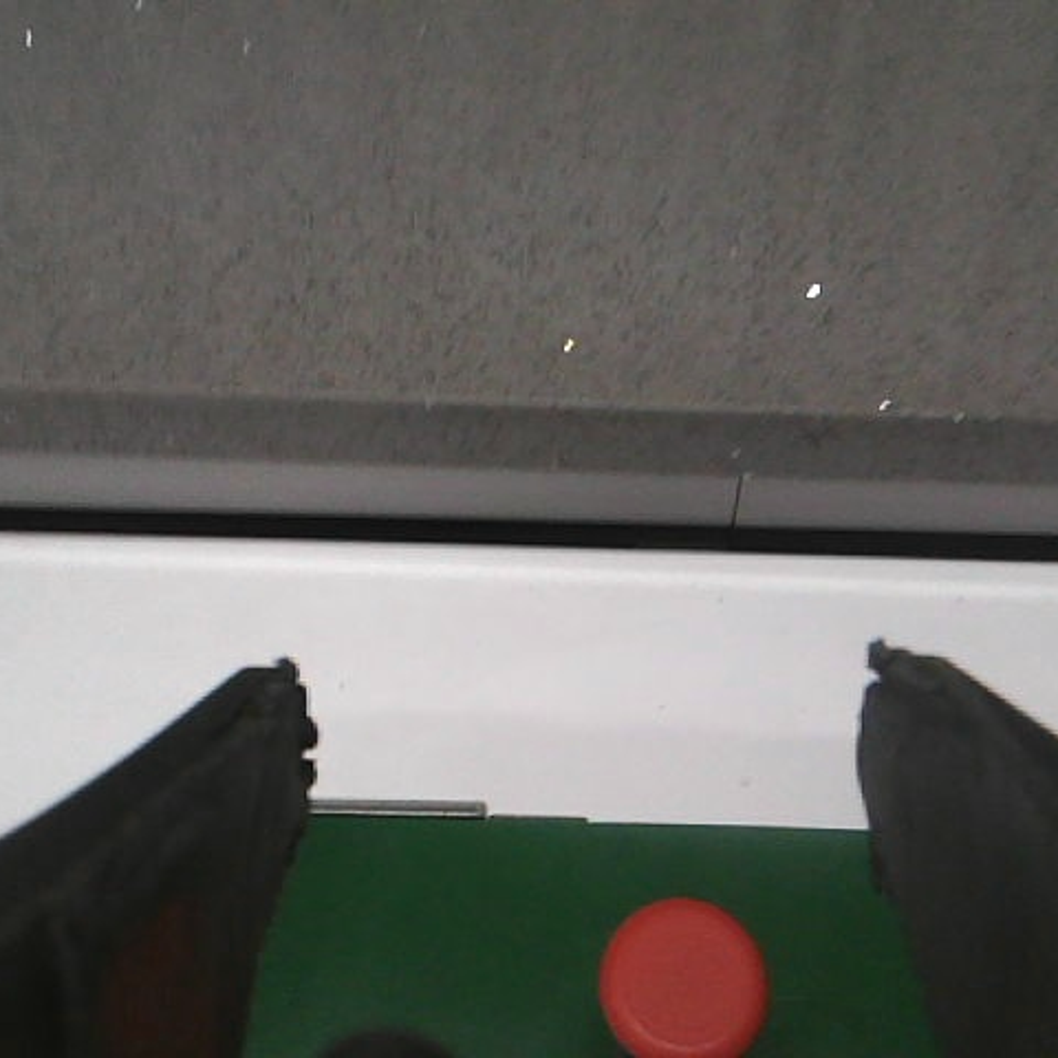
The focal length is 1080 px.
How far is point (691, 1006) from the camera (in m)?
0.242
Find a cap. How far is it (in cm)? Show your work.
Pixel: (682, 964)
Opposite edges: (600, 977), (765, 977)
Size in the image = 765 − 600 = 165 px
Actual size ≈ 3.8 cm
Distance = focal length × actual size / size in the image = 1080 × 3.8 / 165 = 24.9 cm
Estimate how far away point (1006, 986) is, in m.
0.088
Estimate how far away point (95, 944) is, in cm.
7.1
